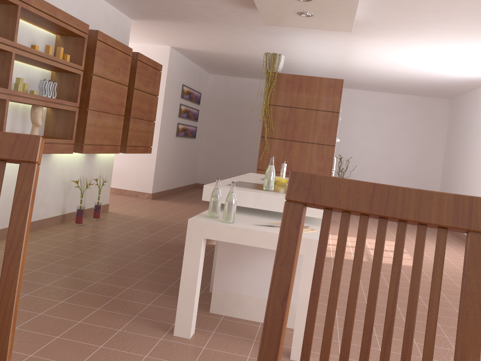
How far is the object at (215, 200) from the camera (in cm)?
299.6
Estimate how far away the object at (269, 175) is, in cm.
345.2
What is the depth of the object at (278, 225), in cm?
297.5
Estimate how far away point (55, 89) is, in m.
4.490
